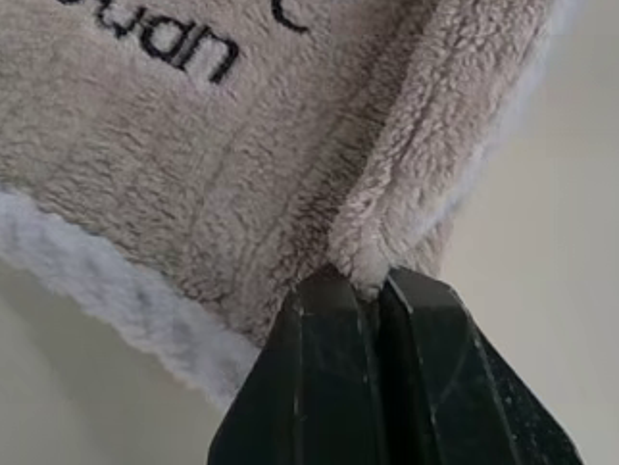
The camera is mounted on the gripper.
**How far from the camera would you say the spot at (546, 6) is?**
approximately 0.110 metres

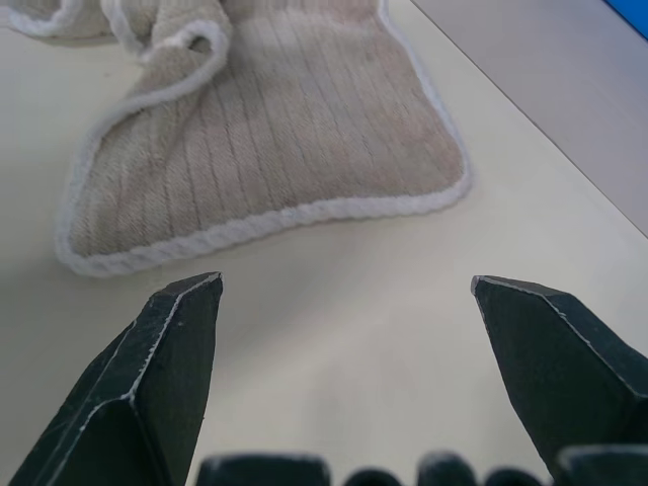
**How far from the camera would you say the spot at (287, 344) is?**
approximately 0.166 metres

